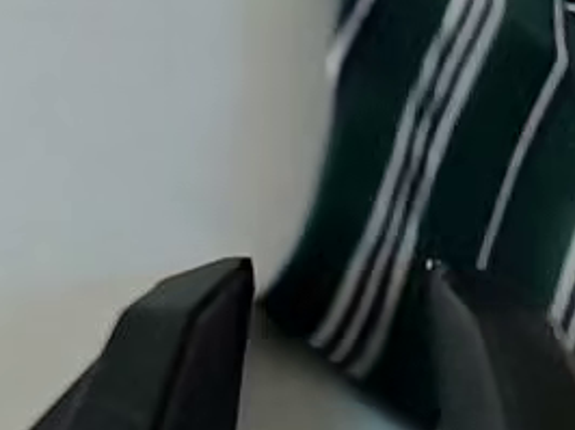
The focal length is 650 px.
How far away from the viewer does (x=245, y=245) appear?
0.109 m

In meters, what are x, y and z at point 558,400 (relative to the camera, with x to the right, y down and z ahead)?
(0.027, 0.018, 0.064)

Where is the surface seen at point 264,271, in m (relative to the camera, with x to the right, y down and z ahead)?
(-0.004, 0.009, 0.108)

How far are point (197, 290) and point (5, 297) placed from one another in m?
0.033

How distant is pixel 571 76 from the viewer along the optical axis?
0.129 m

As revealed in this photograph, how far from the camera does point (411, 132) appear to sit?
0.378 feet

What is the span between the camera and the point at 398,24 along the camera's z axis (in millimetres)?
122

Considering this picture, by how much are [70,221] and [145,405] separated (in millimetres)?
45

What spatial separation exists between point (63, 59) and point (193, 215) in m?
0.034

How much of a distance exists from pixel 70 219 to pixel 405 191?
55 mm

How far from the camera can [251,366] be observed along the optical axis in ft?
0.338

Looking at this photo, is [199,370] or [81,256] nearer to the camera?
[199,370]

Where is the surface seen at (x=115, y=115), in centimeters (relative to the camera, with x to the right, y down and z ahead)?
(-2.8, -1.6, 11.0)

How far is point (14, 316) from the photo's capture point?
0.094m

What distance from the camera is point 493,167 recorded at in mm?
118

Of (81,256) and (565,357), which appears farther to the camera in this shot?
(81,256)

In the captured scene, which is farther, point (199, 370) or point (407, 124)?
point (407, 124)

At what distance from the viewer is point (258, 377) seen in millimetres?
103

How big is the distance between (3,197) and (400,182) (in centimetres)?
6.3

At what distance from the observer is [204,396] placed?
0.074 metres

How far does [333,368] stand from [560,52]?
7.9cm
